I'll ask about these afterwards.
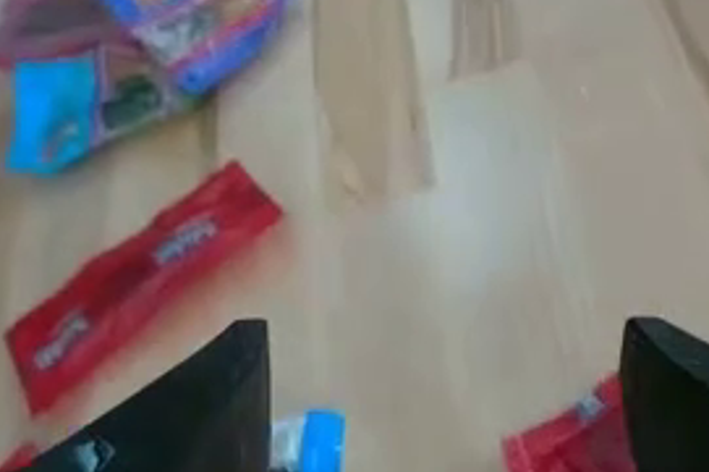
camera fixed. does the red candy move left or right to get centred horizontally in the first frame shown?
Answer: Right
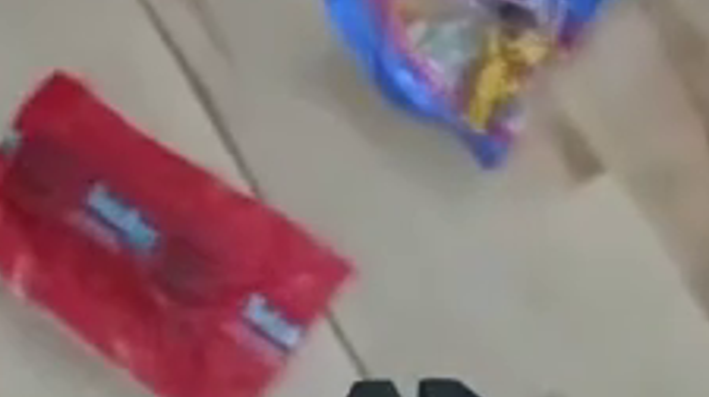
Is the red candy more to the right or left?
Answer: Left
